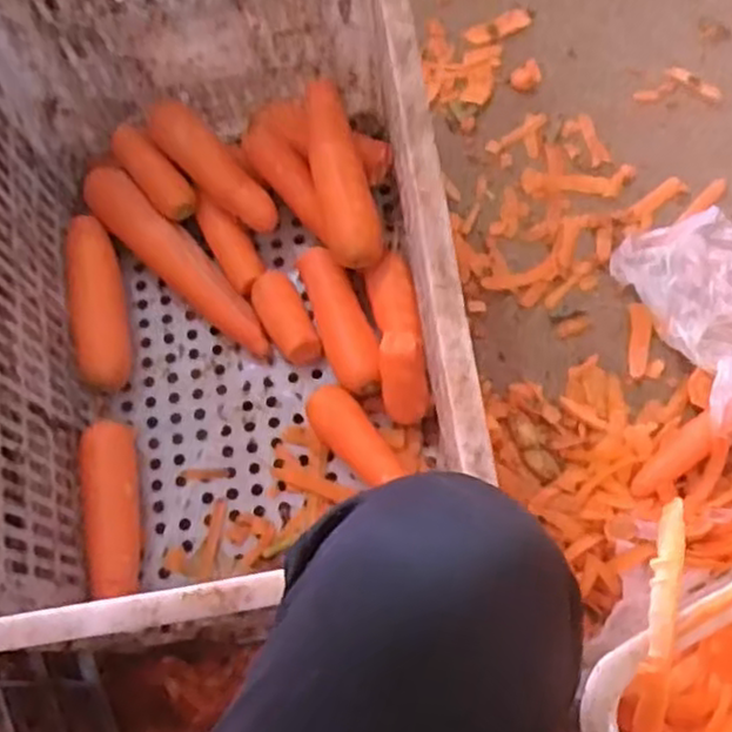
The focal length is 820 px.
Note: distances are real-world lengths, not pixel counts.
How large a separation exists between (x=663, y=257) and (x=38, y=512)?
0.578 meters

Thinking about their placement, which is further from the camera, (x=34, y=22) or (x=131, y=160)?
(x=131, y=160)

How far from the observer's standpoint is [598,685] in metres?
0.403

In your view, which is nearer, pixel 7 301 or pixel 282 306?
pixel 7 301

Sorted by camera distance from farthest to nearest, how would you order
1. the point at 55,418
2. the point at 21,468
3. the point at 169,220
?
1. the point at 169,220
2. the point at 55,418
3. the point at 21,468

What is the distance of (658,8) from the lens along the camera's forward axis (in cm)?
88.9

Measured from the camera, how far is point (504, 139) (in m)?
0.845

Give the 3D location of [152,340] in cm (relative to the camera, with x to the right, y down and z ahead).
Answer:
(-19.4, -2.0, 77.5)

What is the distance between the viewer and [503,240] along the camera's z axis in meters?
0.803

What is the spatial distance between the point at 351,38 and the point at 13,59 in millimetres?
279

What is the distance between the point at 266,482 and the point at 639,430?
1.112 ft

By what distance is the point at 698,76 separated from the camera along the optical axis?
0.854 metres

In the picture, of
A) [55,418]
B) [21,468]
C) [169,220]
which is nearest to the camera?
[21,468]

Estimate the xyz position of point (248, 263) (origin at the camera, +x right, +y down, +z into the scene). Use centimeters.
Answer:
(-10.7, -9.1, 78.7)

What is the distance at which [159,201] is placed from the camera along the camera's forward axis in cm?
77.4

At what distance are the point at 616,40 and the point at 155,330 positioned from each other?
552 mm

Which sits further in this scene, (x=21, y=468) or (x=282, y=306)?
(x=282, y=306)

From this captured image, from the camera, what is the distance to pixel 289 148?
0.764 meters

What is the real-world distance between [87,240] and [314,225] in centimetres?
20.4

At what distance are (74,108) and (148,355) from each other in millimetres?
229

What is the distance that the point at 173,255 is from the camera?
0.770 m

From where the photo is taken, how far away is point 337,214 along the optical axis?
732 millimetres

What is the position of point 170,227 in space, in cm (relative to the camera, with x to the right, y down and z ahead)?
(-17.3, -12.0, 77.3)
